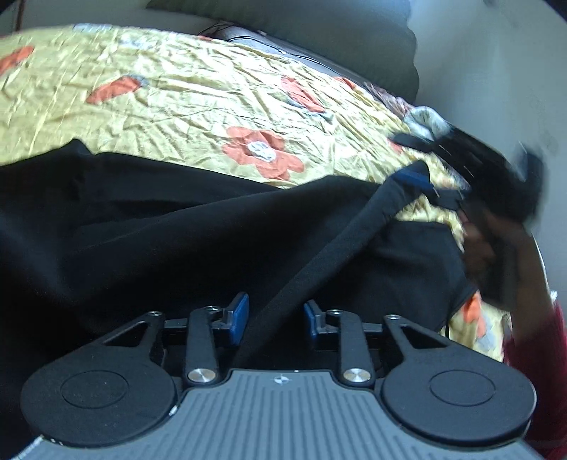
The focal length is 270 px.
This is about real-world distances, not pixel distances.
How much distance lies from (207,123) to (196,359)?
0.889 feet

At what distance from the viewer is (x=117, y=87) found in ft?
0.797

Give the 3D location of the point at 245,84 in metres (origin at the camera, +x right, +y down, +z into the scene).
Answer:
(-0.061, -0.265, 0.400)

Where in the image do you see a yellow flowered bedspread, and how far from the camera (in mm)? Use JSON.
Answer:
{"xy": [177, 99], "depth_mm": 280}

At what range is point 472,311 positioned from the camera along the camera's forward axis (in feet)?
0.916

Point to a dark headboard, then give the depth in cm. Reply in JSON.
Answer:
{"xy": [337, 35], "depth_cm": 123.6}

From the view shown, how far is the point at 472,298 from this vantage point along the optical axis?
30.2cm

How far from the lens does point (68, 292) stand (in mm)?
100

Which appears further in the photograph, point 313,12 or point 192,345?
point 313,12

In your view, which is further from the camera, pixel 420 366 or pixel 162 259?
pixel 162 259

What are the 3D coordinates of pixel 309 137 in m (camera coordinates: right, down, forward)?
(0.042, -0.144, 0.362)

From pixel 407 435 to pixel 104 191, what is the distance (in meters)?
0.201

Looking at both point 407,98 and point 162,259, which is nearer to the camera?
point 162,259

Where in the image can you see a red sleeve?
(538, 354)

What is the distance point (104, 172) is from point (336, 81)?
84.2 cm

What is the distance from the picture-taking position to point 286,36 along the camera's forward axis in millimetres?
1167

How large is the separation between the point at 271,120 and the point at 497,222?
1.005 feet

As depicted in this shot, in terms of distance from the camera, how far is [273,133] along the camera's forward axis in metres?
0.320

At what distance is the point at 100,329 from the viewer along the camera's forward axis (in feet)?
0.359

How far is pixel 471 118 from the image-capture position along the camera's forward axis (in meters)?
1.560
